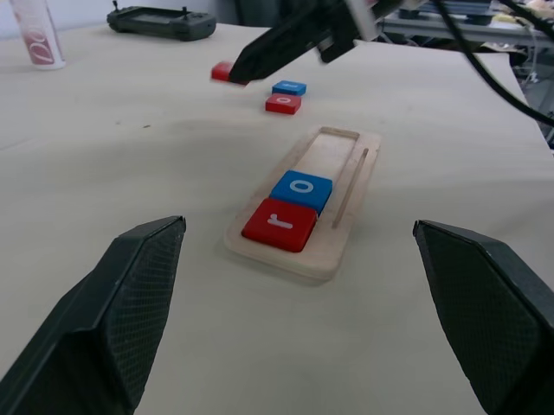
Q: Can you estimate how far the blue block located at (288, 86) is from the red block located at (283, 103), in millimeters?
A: They're about 35 mm apart.
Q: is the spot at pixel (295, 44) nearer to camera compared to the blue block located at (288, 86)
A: yes
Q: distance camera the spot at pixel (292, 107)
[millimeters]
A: The spot at pixel (292, 107) sits about 343 mm away.
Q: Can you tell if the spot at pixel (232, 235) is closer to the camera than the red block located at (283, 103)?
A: yes
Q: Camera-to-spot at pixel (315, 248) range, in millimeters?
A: Somewhere near 183 mm.
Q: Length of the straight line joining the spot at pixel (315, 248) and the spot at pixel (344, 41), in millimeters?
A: About 153 mm, straight-line.
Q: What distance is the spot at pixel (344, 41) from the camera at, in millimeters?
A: Roughly 237 mm from the viewpoint.
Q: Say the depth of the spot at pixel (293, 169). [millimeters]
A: Estimated at 258 mm.
